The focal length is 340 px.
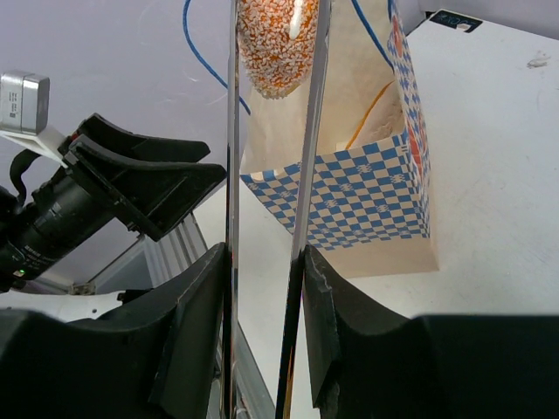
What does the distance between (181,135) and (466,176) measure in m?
0.526

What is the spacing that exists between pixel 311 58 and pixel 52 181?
26.3 cm

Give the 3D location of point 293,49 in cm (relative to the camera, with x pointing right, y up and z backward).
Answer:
(0.6, 7.2, -14.9)

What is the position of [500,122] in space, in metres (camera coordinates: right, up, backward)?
(0.344, 0.144, -0.529)

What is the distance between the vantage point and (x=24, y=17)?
1.591 ft

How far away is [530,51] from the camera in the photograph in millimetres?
567

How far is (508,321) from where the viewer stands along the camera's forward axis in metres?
0.033

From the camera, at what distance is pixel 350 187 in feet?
1.056

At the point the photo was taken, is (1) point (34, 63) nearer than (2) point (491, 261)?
No

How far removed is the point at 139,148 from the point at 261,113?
0.135 meters

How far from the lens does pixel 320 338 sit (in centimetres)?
8.2

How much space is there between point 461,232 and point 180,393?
19.05 inches

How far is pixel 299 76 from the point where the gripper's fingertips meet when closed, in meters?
0.082

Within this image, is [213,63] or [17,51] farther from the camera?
[213,63]

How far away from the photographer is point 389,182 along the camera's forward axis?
1.008 feet

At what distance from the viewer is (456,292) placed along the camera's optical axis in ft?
1.439

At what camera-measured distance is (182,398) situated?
7.9cm

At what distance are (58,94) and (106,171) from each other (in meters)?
0.405

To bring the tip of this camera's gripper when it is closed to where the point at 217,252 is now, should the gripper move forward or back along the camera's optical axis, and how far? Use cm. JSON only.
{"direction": "back", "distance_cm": 1.9}

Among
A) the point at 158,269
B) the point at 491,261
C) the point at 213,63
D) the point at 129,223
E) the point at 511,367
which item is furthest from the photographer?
the point at 158,269

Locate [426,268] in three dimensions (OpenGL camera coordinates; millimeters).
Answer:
(198, -72, -458)

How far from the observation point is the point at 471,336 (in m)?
0.032

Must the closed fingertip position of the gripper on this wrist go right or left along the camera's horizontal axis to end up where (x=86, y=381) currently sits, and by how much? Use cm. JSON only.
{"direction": "left", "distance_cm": 2.0}

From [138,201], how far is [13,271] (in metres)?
0.138

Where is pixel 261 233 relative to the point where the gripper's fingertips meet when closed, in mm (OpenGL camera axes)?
(-28, -19, -500)

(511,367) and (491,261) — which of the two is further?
(491,261)

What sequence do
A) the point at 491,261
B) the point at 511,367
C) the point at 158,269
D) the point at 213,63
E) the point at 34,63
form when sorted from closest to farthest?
1. the point at 511,367
2. the point at 491,261
3. the point at 34,63
4. the point at 213,63
5. the point at 158,269
